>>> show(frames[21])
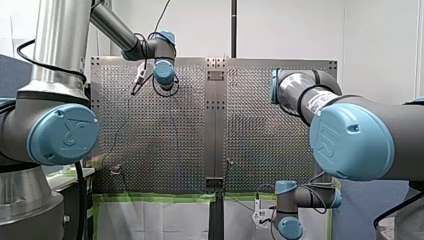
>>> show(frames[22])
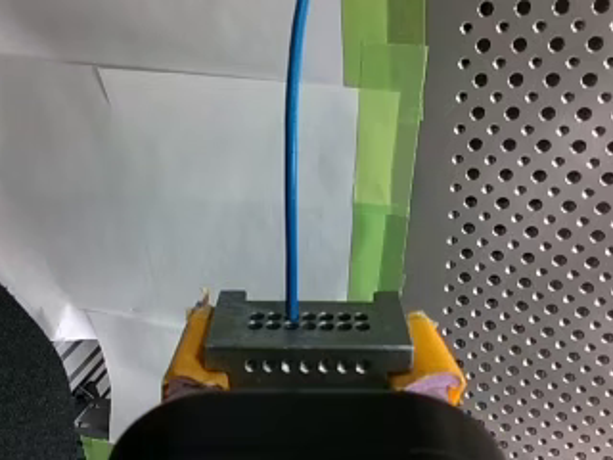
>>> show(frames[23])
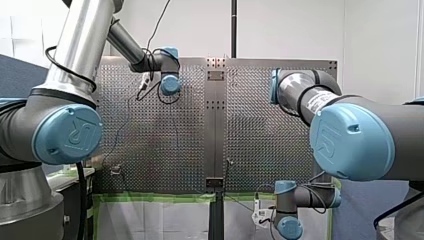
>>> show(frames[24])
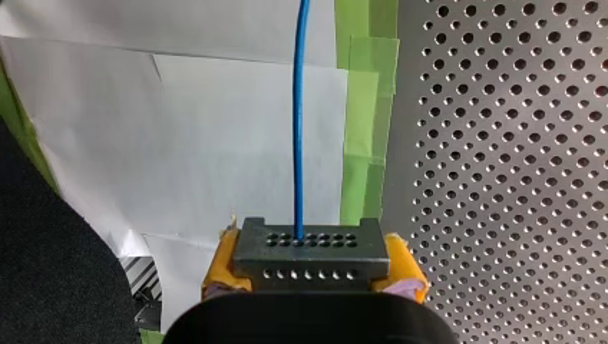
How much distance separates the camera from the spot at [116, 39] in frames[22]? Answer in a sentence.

From the look of it, the spot at [116, 39] in frames[22] is 16.3 in from the camera.

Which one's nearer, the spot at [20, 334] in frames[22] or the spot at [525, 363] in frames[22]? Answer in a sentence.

Of the spot at [20, 334] in frames[22] and the spot at [525, 363] in frames[22], nearest the camera position is the spot at [525, 363] in frames[22].

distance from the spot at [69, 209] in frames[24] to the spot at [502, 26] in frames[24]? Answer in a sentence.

The segment joining the spot at [69, 209] in frames[24] and the spot at [502, 26] in frames[24] has a length of 20.3 in.

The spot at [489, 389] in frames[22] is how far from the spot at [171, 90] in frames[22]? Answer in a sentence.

Between the spot at [171, 90] in frames[22] and the spot at [489, 389] in frames[22], the distance is 13.2 in.

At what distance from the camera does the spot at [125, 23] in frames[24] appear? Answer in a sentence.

In camera coordinates, the spot at [125, 23] in frames[24] has a depth of 16.6 in.

